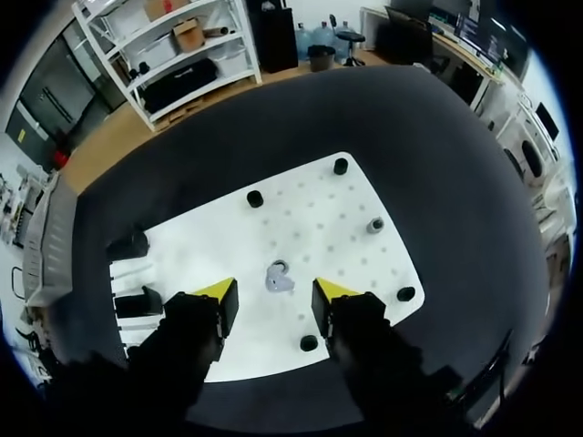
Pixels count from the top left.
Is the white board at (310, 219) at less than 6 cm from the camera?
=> No
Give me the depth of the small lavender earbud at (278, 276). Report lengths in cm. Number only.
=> 11
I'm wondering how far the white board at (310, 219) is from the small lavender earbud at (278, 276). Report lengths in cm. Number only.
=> 6
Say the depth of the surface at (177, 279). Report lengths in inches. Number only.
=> 6
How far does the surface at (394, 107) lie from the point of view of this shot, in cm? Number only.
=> 21
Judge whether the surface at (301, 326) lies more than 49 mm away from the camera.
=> Yes
